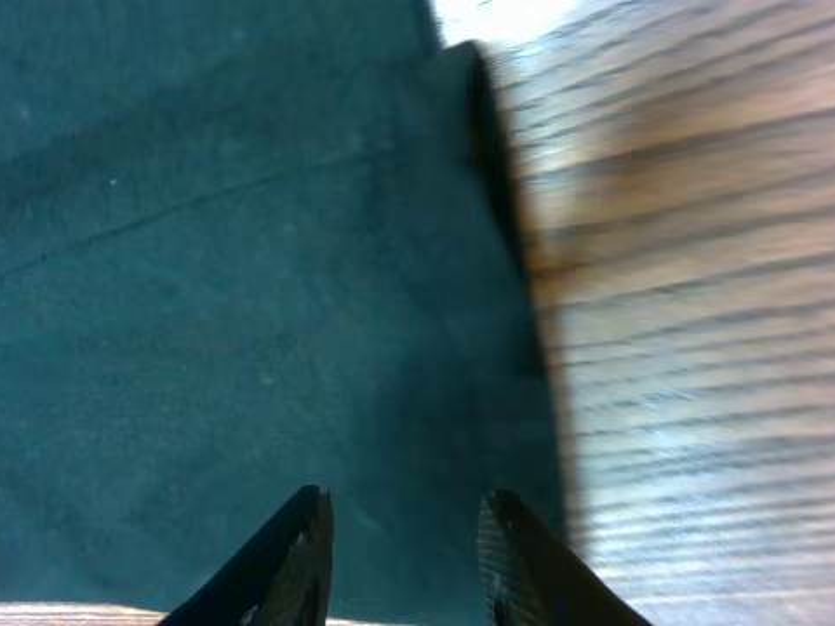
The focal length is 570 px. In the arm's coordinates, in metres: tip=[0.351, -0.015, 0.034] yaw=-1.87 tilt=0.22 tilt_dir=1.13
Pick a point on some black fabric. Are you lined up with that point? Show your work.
Black fabric: at (190, 306)
Going straight down, the gripper lands at: (445, 385)
Gap right in the picture ≈ -0.067 m
Gap up in the picture ≈ 0.014 m
Picture right, in the arm's axes = (cos(yaw), sin(yaw)) = (cos(-1.87), sin(-1.87)) = (-0.295, -0.956)
Picture up, in the arm's axes = (-sin(yaw), cos(yaw)) = (0.956, -0.295)
Move = gap right × picture right + gap up × picture up = -0.067 × (-0.295, -0.956) + 0.014 × (0.956, -0.295) = (0.033, 0.060) m
Target = tip + move = (0.351, -0.015) + (0.033, 0.060) = (0.384, 0.045) m
Length of the move = √(0.033² + 0.060²) = 0.068 m
Lined up (within 0.02 m)? 0.068 ≥ 0.02, so no
